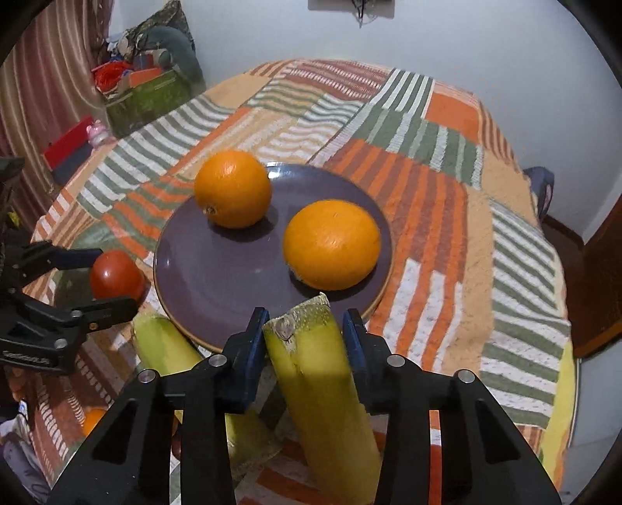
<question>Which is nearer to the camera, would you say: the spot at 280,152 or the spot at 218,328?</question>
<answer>The spot at 218,328.</answer>
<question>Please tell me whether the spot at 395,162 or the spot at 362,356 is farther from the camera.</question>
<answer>The spot at 395,162.</answer>
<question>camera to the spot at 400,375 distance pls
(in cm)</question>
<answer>~6.6 cm.</answer>
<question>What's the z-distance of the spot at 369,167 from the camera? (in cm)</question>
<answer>~26.9 cm.</answer>
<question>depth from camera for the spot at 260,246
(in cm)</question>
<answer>~19.5 cm.</answer>
